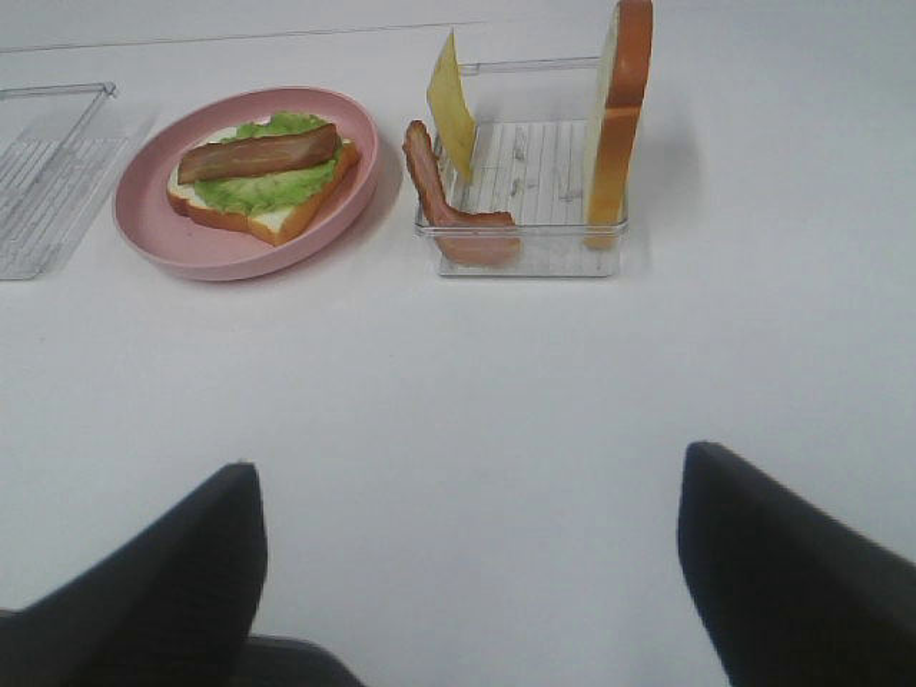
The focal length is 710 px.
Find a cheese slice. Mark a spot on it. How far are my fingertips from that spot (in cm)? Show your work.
Where the fingertips would meet: at (487, 559), depth ≈ 11.6 cm
Cheese slice: at (455, 128), depth ≈ 53.5 cm
Forward = object depth - fingertip depth = 53.5 - 11.6 = 41.9 cm
Right of the fingertips ≈ -0.6 cm
Down from the fingertips ≈ -18.1 cm
Total distance = sqrt(forward^2 + right^2 + down^2) = sqrt(41.9^2 + (-0.6)^2 + (-18.1)^2) = 45.6 cm
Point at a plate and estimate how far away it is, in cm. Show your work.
Position in the image: (192, 251)
Edges: (123, 235), (377, 134)
Span in the image = sqrt((377 - 123)^2 + (235 - 134)^2) = 273 px
Actual span ≈ 19.9 cm
Depth = focal length * actual span / span in the image = 710 * 19.9 / 273 = 51.8 cm
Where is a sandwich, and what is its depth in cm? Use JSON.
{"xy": [259, 179], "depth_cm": 53.4}
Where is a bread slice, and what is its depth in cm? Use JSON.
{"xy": [281, 225], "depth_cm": 50.6}
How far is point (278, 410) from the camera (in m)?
0.432
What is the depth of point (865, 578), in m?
0.077
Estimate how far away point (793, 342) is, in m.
0.412
